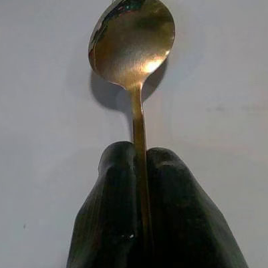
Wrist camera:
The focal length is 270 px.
| pixel (75, 77) distance from the gold metal spoon seen at (134, 40) | 43 mm. |
| distance camera to the gold metal spoon seen at (134, 40) | 116 mm. |
| pixel (265, 103) camera range | 114 mm. |
| depth of pixel (183, 230) | 60 mm. |
| pixel (17, 224) camera range | 114 mm. |
| pixel (59, 84) camera distance | 145 mm. |
| farther target (pixel (258, 74), pixel (75, 77)) | Pixel (75, 77). |
